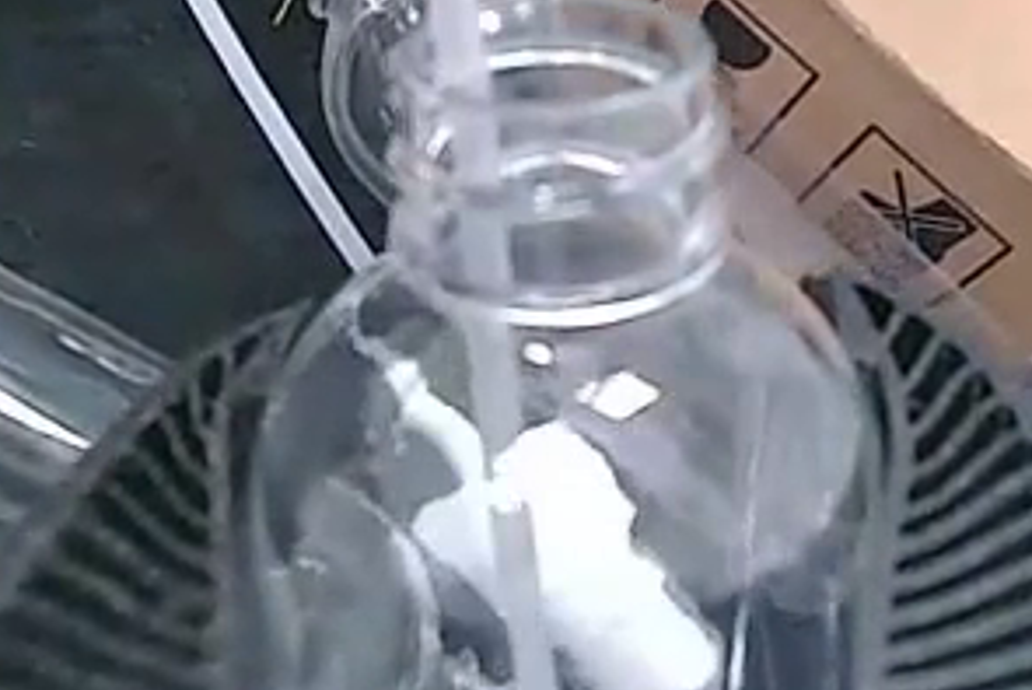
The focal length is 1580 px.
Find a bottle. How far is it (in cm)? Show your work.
Pixel: (655, 401)
Opposite edges: (253, 484), (873, 492)
Size in the image = √((873 - 253)² + (492 - 484)²) = 620 px
Physical size ≈ 4.4 cm
Distance from the camera = focal length × physical size / size in the image = 1580 × 4.4 / 620 = 11.2 cm
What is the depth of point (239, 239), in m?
0.206
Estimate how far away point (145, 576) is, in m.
0.103
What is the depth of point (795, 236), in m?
0.207
